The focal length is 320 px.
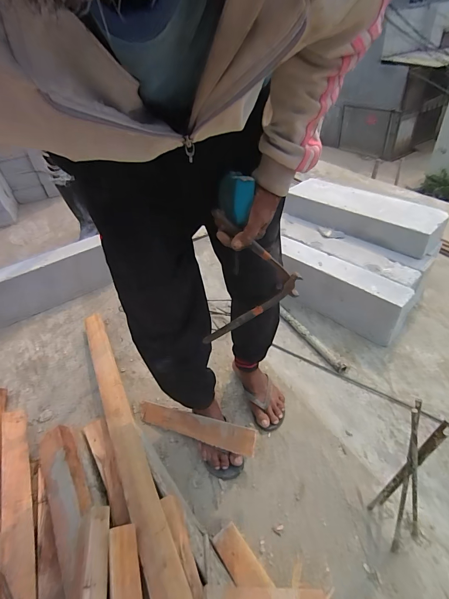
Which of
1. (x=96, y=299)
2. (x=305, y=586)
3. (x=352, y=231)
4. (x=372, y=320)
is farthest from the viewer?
(x=96, y=299)

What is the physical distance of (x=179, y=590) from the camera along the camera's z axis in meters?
0.54

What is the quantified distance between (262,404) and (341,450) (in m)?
0.23

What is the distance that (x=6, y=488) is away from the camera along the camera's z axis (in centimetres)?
72.4

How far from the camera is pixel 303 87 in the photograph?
42.1 centimetres

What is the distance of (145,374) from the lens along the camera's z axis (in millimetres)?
1064

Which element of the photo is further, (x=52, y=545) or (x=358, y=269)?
(x=358, y=269)

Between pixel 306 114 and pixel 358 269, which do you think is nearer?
pixel 306 114

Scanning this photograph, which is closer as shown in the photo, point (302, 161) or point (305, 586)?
point (302, 161)

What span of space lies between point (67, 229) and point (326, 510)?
6.264 ft

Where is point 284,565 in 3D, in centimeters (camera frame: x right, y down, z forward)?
(12.5, 55.4, 66.1)

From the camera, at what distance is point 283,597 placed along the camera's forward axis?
0.58 meters

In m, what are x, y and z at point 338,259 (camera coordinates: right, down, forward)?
(0.413, -0.145, 1.148)

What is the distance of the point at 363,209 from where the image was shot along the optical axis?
123.6 centimetres

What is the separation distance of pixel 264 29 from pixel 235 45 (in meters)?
0.02

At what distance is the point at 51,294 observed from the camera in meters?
1.37

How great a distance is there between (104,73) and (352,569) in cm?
89.9

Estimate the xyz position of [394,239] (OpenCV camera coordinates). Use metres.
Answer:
(0.611, -0.215, 1.138)

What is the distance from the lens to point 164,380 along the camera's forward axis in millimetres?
752

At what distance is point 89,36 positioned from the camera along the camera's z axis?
18.0 centimetres

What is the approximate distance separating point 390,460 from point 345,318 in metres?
0.47

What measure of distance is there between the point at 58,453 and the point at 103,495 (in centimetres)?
15.1

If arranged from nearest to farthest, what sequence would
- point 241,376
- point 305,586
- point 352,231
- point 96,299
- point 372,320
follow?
point 305,586, point 241,376, point 372,320, point 352,231, point 96,299
